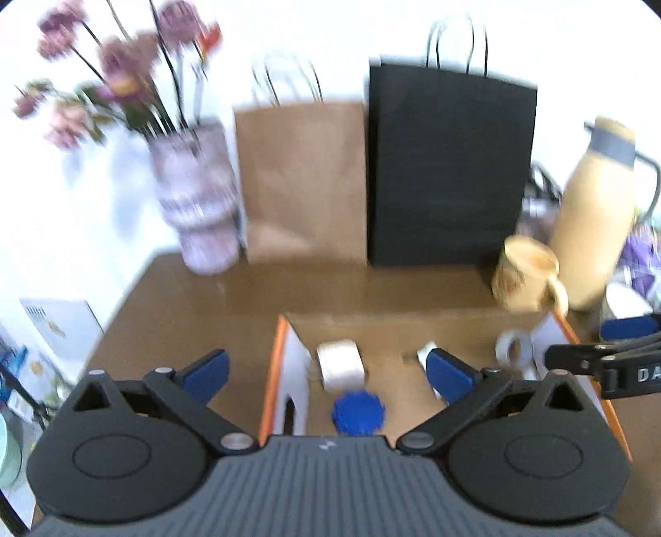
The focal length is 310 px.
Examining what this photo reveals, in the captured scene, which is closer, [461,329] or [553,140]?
[461,329]

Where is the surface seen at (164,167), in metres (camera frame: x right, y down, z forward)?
(-0.237, -0.155, 0.379)

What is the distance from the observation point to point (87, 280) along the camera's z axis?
2.116 feet

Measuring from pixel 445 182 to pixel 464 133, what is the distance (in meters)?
0.080

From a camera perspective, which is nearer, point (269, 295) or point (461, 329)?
point (461, 329)

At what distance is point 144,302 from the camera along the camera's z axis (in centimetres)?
44.1

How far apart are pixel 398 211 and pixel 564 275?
300 mm

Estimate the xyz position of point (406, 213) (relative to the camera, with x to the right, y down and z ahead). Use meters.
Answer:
(0.117, -0.093, 0.448)

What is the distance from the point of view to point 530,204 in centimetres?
43.4

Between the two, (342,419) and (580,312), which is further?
(580,312)

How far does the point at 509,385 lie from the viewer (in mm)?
80

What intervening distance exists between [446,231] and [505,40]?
381mm

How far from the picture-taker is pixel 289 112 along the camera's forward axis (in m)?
0.413

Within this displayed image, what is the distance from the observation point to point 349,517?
1.52 inches

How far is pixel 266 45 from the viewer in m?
0.382

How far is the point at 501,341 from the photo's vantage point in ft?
1.062

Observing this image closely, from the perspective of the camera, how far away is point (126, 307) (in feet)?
1.417

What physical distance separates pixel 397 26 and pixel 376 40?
1.71 inches

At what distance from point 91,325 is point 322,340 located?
0.831 m

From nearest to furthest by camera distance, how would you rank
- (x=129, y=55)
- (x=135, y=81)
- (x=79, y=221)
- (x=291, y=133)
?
1. (x=129, y=55)
2. (x=135, y=81)
3. (x=291, y=133)
4. (x=79, y=221)

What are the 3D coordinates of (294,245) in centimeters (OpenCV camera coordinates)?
(-5.8, -5.0, 51.1)

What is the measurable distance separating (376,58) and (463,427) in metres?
0.509

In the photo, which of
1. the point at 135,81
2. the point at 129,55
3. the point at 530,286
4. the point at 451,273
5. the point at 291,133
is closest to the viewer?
the point at 129,55
